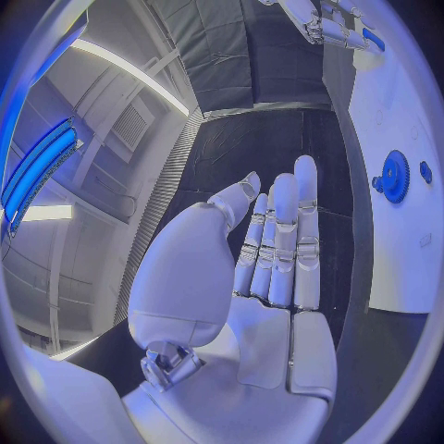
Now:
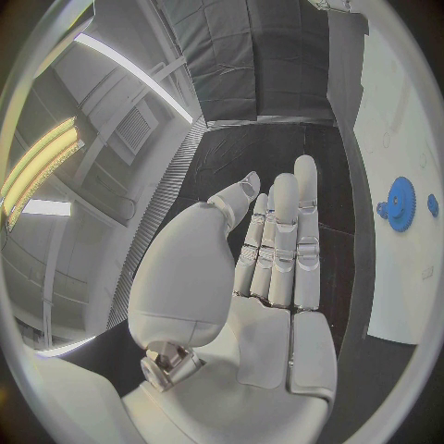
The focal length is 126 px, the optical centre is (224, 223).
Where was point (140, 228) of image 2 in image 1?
[141, 224]
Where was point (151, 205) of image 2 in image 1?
[151, 201]
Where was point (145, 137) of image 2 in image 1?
[142, 133]
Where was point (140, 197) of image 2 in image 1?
[139, 193]
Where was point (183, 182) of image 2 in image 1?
[182, 175]
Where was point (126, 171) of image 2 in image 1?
[124, 169]
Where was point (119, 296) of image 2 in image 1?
[124, 293]
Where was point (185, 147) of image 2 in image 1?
[182, 140]
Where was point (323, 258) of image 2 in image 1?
[324, 245]
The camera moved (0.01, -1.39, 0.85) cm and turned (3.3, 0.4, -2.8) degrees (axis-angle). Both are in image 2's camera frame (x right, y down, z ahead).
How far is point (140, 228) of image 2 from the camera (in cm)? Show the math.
Same point in image 1: (141, 224)
Lens distortion: too large to triangulate
Depth ~ 146.4 cm
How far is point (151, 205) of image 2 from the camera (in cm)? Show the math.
Same point in image 1: (151, 201)
Lens distortion: too large to triangulate
Depth ~ 151.1 cm
